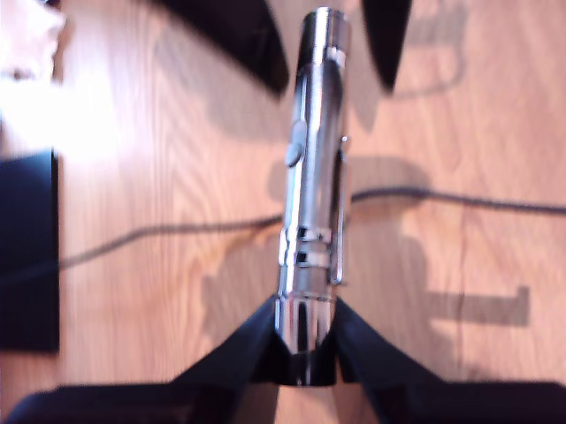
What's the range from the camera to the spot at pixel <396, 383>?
3.0 inches
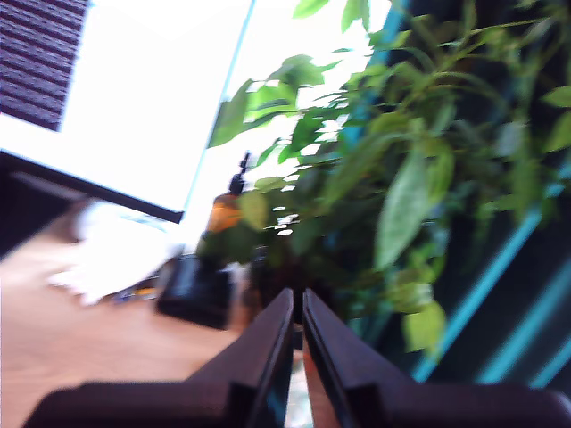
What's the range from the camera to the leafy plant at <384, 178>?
17.3 inches
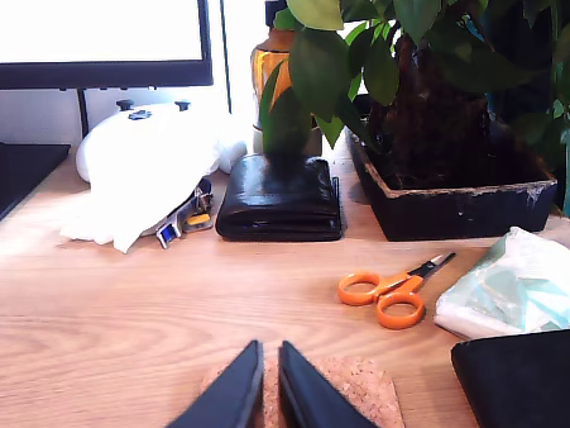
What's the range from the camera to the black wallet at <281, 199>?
17.2 inches
